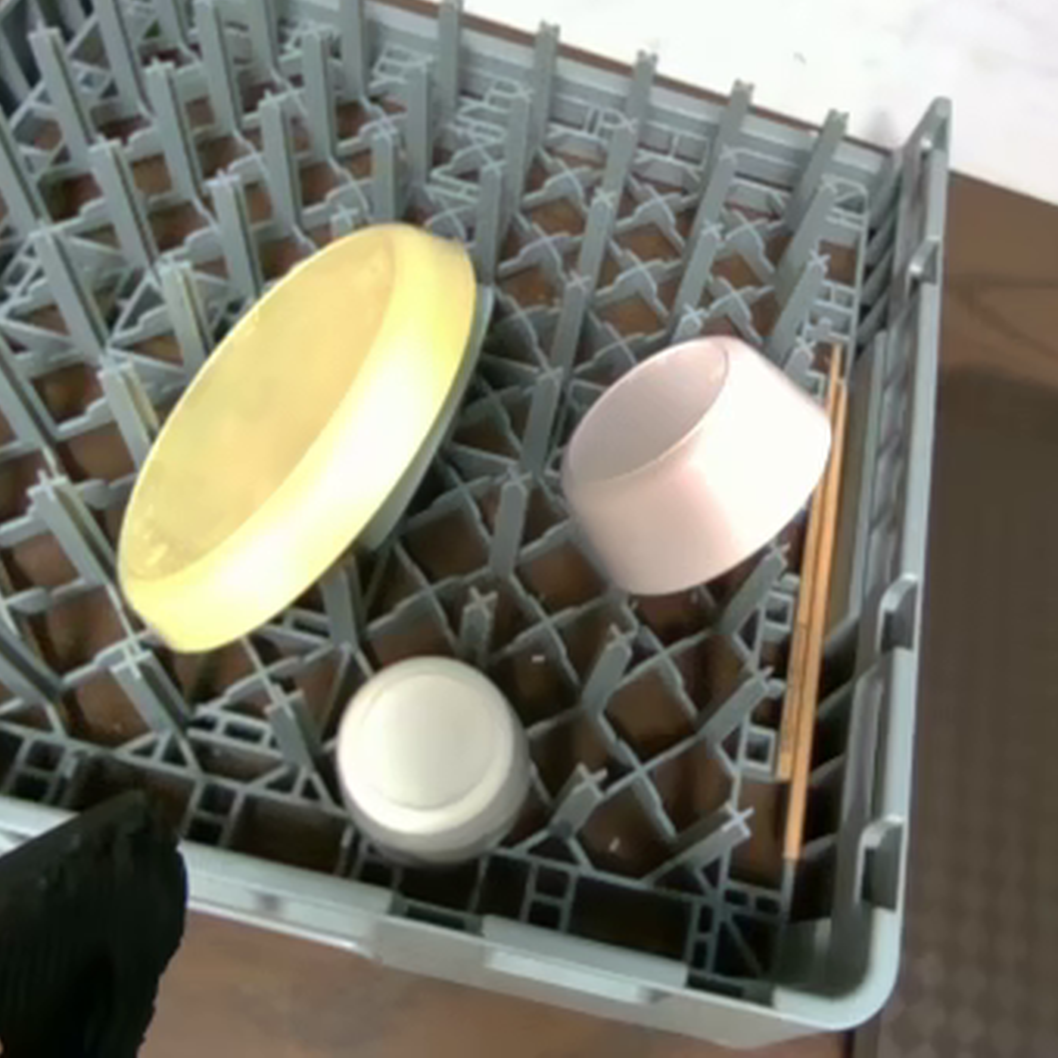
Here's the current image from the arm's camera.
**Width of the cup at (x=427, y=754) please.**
6.2 cm.

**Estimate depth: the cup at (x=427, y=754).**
32.6 cm.

